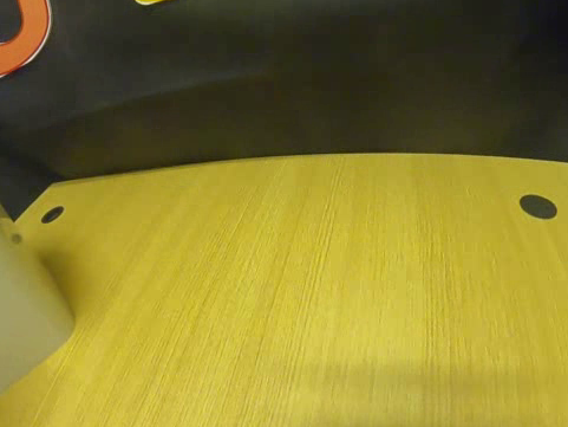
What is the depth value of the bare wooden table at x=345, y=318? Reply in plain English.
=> Looks like 35.5 cm.
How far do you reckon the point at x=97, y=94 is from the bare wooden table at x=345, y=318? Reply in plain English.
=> Close to 55.6 cm.
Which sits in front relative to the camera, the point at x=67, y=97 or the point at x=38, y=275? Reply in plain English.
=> The point at x=38, y=275.
